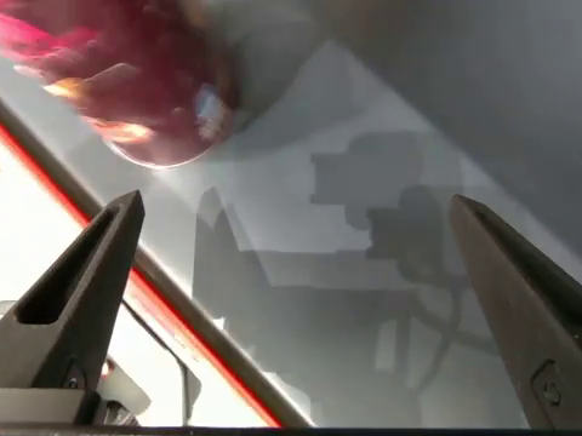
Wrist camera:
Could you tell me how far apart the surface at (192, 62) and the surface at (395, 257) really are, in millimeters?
132
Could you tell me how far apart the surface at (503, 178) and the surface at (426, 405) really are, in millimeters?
123
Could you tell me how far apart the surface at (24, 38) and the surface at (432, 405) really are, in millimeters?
209
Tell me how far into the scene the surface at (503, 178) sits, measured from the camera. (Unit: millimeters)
215
